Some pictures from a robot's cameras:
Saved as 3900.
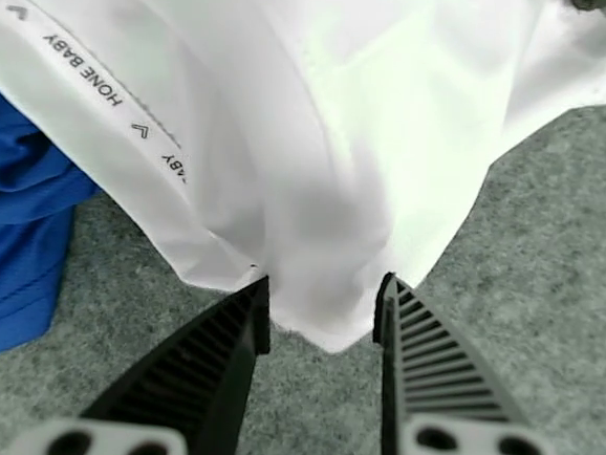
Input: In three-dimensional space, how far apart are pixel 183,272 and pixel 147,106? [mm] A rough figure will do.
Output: 52 mm.
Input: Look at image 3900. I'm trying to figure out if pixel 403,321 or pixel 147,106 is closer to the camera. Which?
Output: Pixel 403,321.
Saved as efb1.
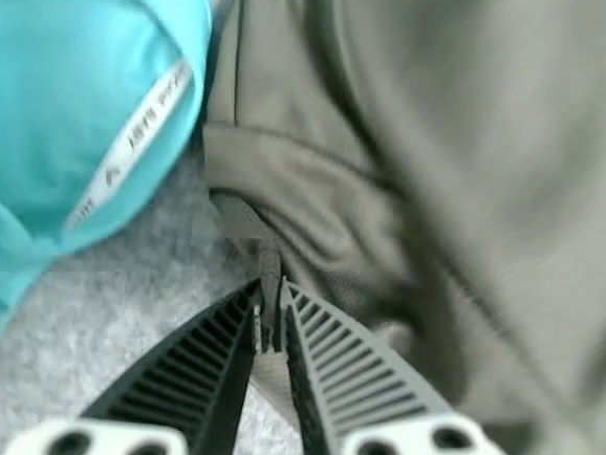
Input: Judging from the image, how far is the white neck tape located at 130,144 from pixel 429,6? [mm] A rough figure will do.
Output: 96 mm.
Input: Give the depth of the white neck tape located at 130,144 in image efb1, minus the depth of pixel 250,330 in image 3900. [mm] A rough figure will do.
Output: 30 mm.
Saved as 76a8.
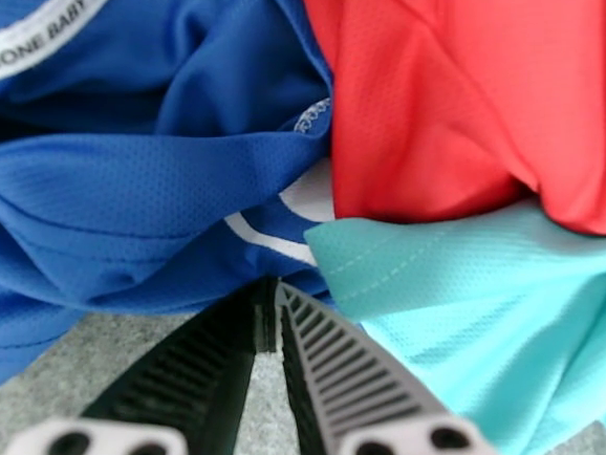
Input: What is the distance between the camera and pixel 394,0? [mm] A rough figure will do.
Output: 89 mm.
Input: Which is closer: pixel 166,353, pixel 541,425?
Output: Pixel 166,353.
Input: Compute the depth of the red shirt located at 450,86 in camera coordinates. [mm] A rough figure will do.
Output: 85 mm.
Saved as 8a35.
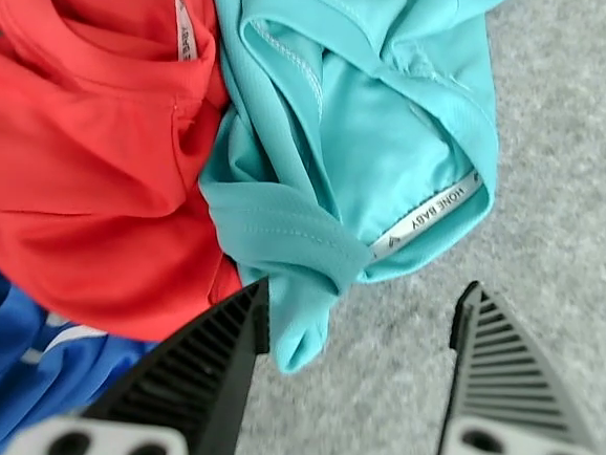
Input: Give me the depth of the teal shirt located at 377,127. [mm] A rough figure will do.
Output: 207 mm.
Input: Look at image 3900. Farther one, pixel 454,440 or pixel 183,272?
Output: Pixel 183,272.
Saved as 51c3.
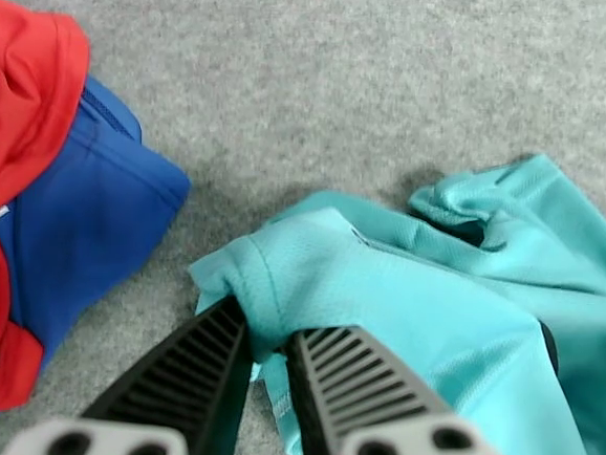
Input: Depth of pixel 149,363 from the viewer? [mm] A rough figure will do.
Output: 94 mm.
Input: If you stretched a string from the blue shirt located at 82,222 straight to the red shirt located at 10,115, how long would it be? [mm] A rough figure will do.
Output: 68 mm.
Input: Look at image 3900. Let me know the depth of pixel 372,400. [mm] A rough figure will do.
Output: 153 mm.
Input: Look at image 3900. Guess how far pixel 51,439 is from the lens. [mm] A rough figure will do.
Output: 71 mm.
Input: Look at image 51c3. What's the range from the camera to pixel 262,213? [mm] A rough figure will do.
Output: 253 mm.
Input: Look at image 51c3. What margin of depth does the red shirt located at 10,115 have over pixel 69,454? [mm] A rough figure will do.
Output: 169 mm.
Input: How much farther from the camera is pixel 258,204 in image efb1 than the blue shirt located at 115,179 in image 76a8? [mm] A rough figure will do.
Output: 50 mm.
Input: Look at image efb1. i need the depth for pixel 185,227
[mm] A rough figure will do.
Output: 149 mm.
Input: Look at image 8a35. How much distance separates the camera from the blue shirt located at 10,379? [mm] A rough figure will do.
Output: 173 mm.
